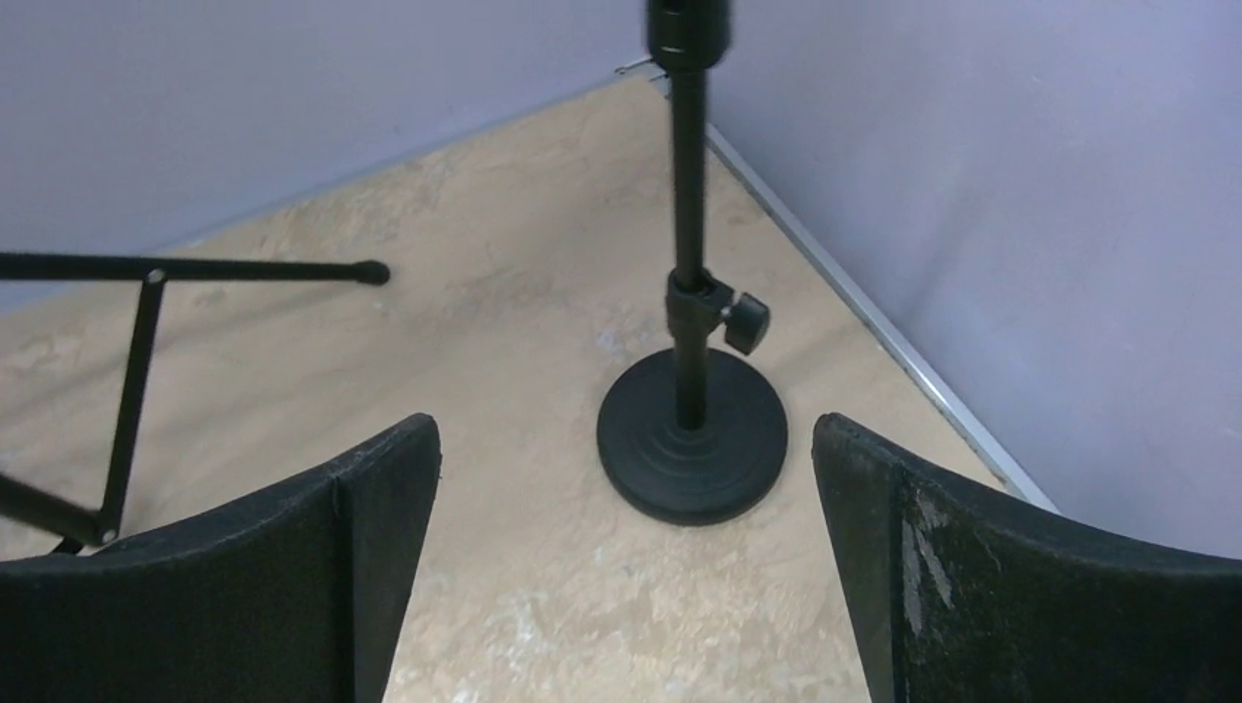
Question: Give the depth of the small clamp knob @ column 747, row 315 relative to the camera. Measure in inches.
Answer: 9.7 inches

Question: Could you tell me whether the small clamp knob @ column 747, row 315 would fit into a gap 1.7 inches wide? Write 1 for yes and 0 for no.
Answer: 1

